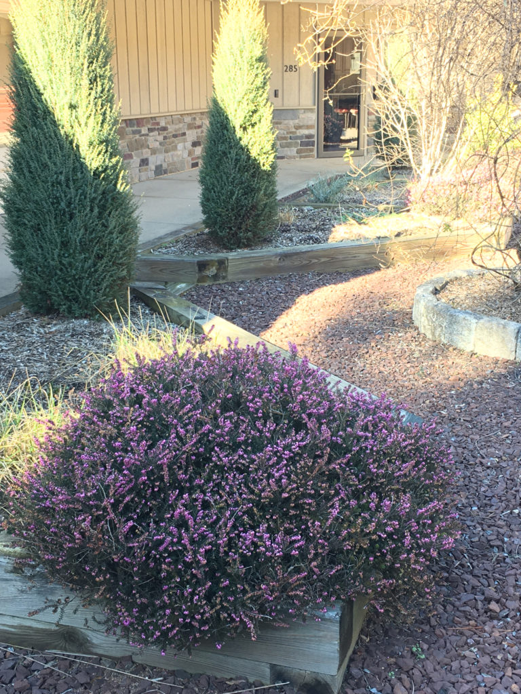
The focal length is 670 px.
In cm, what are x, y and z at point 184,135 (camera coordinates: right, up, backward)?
(-138, 385, -1227)

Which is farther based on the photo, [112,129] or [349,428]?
[112,129]

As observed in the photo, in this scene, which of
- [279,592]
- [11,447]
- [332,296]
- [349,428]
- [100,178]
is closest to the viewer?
[279,592]

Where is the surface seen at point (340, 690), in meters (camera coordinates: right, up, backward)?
(0.24, -1.05, -2.05)

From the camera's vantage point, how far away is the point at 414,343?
15.2ft

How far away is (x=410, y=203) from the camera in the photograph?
26.5ft

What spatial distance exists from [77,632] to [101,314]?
3.05 meters

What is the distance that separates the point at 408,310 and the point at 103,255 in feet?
7.67

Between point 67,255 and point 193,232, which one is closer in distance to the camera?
point 67,255

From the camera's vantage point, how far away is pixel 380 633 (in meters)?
2.26

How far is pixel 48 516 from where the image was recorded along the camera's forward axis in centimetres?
212

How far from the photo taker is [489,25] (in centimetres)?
500

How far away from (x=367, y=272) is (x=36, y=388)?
3.83 m

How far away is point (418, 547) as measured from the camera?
87.7 inches

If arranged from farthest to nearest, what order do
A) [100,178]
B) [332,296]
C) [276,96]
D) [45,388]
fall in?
[276,96] → [332,296] → [100,178] → [45,388]

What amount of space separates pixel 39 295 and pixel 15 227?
0.50 m

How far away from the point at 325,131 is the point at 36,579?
1393cm

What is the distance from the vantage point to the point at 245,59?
6574mm

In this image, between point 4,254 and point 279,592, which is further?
point 4,254

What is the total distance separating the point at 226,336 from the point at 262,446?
222cm

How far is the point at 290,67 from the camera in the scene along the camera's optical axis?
1376 cm

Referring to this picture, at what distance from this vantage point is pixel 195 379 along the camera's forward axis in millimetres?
2727

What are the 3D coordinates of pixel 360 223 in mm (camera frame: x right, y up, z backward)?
(1156, 1422, -7781)
